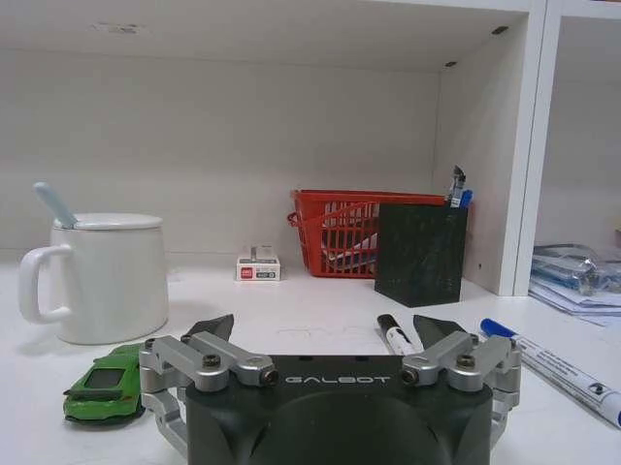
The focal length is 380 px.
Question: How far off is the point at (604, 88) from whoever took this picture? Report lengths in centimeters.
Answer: 67.4

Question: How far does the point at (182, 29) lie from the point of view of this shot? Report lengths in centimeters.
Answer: 49.7

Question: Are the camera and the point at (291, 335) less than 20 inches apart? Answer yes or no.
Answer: Yes

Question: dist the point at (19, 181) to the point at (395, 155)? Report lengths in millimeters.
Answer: 634

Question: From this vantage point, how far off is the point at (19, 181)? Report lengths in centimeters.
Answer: 62.5

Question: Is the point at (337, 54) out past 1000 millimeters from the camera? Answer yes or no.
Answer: No

